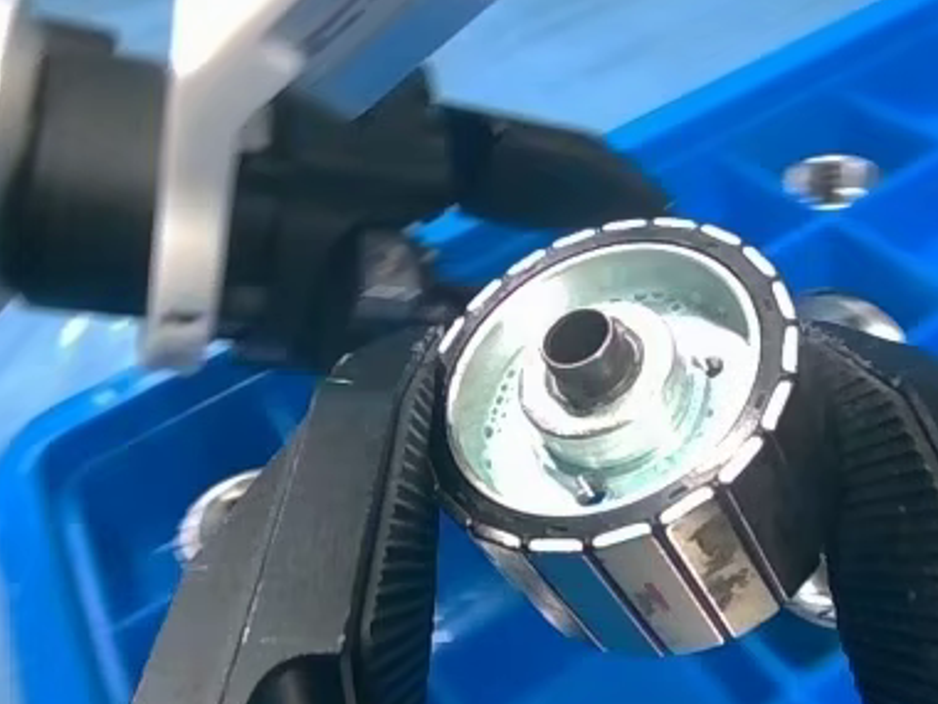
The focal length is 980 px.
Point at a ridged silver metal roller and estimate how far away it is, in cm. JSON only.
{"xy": [630, 455], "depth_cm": 8.1}
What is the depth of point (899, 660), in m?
0.07
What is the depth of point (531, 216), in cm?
22.5
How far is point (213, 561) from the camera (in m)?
0.07
